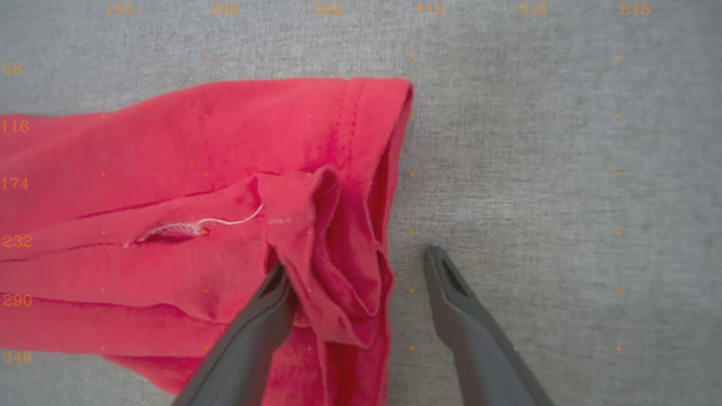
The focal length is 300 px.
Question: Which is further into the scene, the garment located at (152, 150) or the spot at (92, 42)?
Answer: The spot at (92, 42)

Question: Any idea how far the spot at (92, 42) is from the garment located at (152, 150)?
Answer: Approx. 8.6 centimetres

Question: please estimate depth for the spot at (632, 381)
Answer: Approx. 8.2 centimetres

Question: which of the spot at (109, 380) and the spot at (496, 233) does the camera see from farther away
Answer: The spot at (109, 380)

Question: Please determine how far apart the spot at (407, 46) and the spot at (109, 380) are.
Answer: Approx. 18.1 centimetres

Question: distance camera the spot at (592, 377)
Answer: Approx. 8.3 centimetres

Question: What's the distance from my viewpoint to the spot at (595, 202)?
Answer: Approx. 8.7 centimetres

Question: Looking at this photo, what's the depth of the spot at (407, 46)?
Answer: Approx. 10.3 centimetres

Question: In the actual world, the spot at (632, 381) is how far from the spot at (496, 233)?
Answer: Approx. 5.7 centimetres

